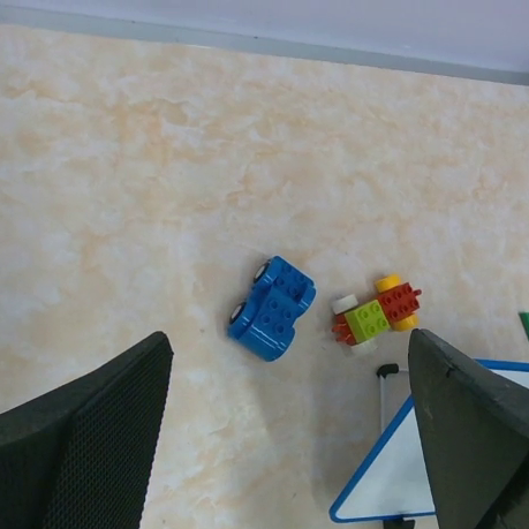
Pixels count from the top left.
Suppose the blue toy and the green brick located at (368, 322) swapped spots. In the image, which side of the blue toy would the green brick located at (368, 322) then be on: left or right? -> left
Trimming a strip off just one side edge, which side, left or right, would you crop to cut out the blue toy but keep the green brick located at (368, 322)? -> left
